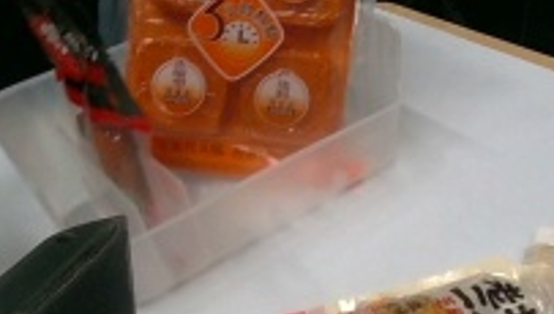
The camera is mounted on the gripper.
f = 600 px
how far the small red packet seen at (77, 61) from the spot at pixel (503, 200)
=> about 10.1 in
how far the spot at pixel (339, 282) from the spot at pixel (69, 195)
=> about 8.0 in
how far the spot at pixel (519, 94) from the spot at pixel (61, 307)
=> about 17.8 in
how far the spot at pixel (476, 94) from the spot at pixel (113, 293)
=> about 17.0 in
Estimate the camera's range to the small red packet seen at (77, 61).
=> about 12.4 in
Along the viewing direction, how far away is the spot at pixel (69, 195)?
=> about 16.4 in
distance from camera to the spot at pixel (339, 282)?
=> about 12.7 in
